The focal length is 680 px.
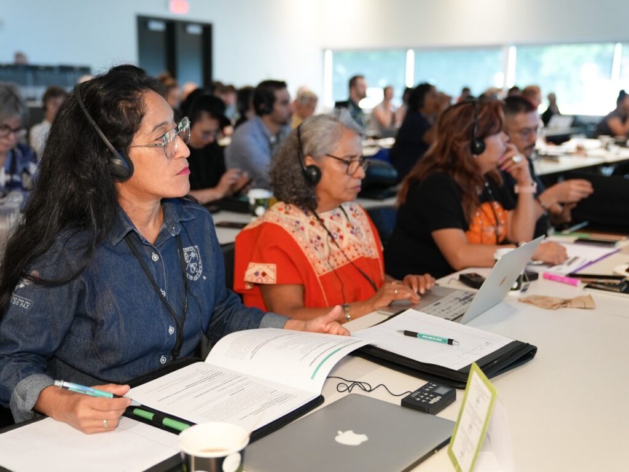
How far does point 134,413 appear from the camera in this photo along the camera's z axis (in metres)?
1.19

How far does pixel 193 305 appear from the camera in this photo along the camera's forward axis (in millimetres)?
1624

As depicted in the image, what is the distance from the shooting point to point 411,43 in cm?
1288

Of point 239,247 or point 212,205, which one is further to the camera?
point 212,205

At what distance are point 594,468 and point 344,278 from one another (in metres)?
1.24

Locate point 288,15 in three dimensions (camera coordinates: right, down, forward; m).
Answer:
(-0.50, -4.23, 13.12)

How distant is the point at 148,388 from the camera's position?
4.22 ft

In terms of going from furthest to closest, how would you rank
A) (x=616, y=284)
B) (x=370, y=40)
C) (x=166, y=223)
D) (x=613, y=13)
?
1. (x=370, y=40)
2. (x=613, y=13)
3. (x=616, y=284)
4. (x=166, y=223)

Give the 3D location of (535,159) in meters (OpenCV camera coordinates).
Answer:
(1.67, -0.58, 5.16)

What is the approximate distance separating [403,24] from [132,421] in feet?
41.4

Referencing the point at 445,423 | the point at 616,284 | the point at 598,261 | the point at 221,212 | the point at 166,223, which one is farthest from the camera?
the point at 221,212

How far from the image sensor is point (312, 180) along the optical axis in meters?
2.23

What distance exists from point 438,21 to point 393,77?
5.05 feet

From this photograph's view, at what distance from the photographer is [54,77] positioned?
865 cm

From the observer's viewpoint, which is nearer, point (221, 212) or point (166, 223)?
point (166, 223)

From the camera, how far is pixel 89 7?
9797 mm

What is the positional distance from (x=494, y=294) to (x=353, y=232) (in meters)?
0.63

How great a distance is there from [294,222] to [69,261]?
927 millimetres

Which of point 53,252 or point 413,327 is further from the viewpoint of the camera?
point 413,327

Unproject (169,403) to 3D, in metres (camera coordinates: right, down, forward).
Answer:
(-0.26, 0.30, 1.22)

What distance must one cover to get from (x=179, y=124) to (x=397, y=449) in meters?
0.90

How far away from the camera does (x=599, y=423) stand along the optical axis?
1.25 meters

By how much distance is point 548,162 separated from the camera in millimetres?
5609
